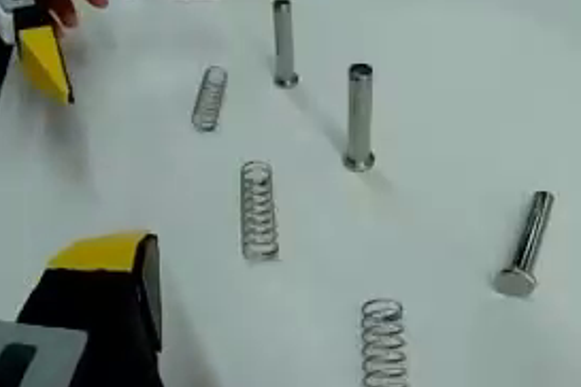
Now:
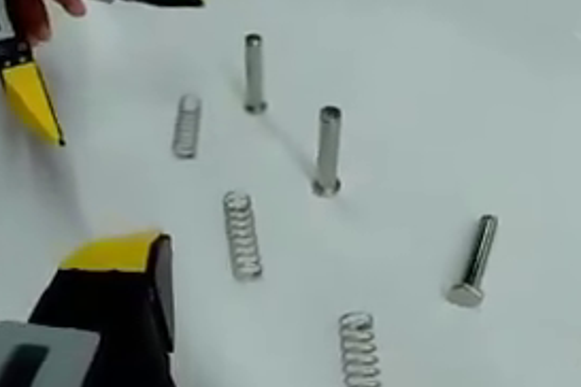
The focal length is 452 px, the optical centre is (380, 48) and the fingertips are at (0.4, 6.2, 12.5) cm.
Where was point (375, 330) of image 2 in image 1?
[404, 322]
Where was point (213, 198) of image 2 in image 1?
[232, 171]
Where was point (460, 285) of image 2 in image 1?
[509, 270]
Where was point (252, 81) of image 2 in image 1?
[282, 53]
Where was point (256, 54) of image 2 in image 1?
[285, 21]
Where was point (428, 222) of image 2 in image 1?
[473, 201]
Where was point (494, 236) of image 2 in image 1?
[549, 215]
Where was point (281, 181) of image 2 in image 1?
[310, 155]
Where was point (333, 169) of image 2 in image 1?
[365, 139]
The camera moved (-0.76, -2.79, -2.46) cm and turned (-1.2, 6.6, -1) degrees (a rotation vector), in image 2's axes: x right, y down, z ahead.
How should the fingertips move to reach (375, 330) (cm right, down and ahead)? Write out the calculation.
In image 1: (404, 322)
Lens distortion: too large to triangulate
Depth ≈ 18.1 cm
Right of the camera ≈ -0.2 cm
Down from the camera ≈ 13.2 cm
Offset = (right, down, depth) − fingertips = (-0.2, 13.2, 18.1) − (0.4, 6.2, 12.5) = (-0.6, 7.0, 5.6) cm
Is that point where the fingertips would close? no
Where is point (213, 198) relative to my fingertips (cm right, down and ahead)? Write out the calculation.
In image 1: (232, 171)
Lens distortion: too large to triangulate
Depth ≈ 24.0 cm
Right of the camera ≈ -9.7 cm
Down from the camera ≈ 8.8 cm
Offset = (right, down, depth) − fingertips = (-9.7, 8.8, 24.0) − (0.4, 6.2, 12.5) = (-10.1, 2.6, 11.5) cm
Is that point where the fingertips would close? no
